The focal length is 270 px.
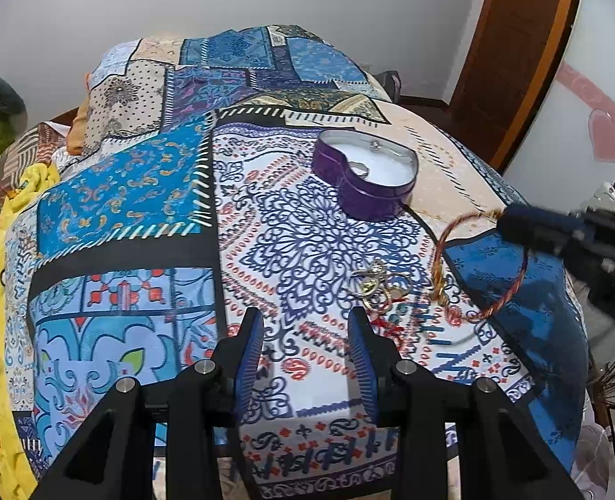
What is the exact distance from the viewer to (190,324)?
0.482 feet

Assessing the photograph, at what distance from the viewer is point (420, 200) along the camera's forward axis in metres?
0.25

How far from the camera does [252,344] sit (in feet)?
0.32

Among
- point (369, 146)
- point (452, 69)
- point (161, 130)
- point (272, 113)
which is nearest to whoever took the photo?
point (369, 146)

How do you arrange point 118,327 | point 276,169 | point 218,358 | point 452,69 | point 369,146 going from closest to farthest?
point 218,358 → point 118,327 → point 276,169 → point 369,146 → point 452,69

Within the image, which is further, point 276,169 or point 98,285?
point 276,169

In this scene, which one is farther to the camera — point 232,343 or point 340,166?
point 340,166

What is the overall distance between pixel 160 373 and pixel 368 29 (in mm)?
1837

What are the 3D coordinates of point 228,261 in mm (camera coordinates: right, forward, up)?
(-54, 182, -8)

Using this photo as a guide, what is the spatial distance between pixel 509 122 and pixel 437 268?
1.84m

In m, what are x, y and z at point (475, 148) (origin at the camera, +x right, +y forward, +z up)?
(1.230, 1.631, 0.736)

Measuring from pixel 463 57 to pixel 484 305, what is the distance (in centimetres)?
223.1

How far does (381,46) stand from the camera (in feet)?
4.42

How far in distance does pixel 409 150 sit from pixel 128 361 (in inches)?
11.39

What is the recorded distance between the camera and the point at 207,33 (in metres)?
0.99

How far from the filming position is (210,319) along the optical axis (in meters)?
0.15

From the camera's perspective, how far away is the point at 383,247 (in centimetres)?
19.6

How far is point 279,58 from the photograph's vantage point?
0.60m

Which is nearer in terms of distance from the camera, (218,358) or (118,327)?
(218,358)

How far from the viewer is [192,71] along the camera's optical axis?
1.571 feet

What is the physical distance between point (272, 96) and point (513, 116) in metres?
1.77

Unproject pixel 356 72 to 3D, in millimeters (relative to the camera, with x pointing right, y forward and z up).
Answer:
(136, 633, 489)

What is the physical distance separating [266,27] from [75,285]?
0.84 m
